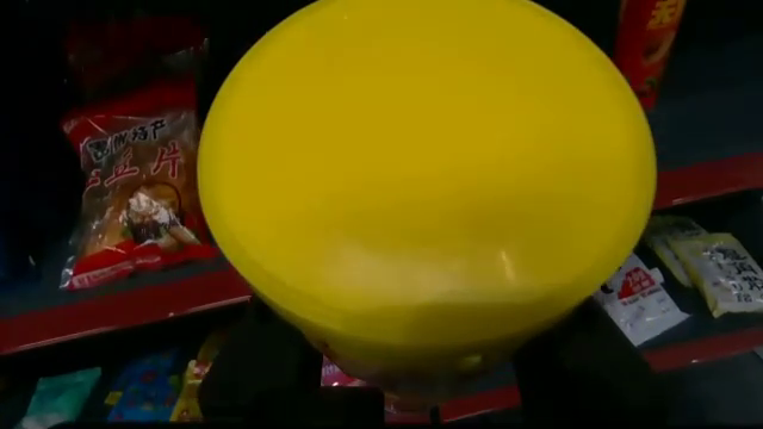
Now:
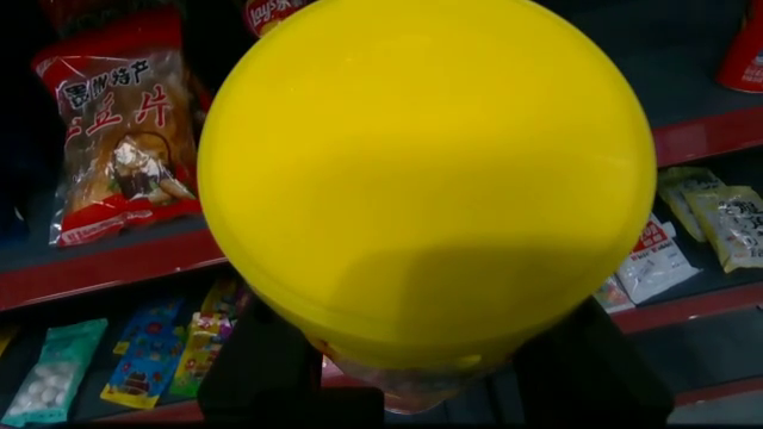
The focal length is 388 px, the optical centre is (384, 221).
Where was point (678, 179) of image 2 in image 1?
[663, 227]
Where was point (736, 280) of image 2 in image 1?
[724, 326]
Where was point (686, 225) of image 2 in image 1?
[673, 271]
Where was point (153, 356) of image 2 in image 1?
[145, 407]
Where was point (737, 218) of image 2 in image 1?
[721, 264]
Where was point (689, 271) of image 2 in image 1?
[679, 316]
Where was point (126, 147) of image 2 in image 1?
[141, 196]
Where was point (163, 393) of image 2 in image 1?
out of view
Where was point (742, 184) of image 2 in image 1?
[723, 231]
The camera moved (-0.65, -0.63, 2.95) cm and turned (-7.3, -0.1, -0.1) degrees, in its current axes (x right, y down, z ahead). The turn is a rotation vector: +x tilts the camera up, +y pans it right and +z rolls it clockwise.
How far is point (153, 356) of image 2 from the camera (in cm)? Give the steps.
Same point in image 1: (145, 407)
Lens distortion: small
Corrected for the turn = (145, 407) rotated by (7.3, 0.1, 0.1) degrees = (158, 349)
Disparity in y = 349 - 356 = -7 px, too small to triangulate
Depth ≈ 81.3 cm
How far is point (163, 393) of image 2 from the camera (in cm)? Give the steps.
Same point in image 1: out of view, so can't triangulate
Depth ≈ 77.0 cm
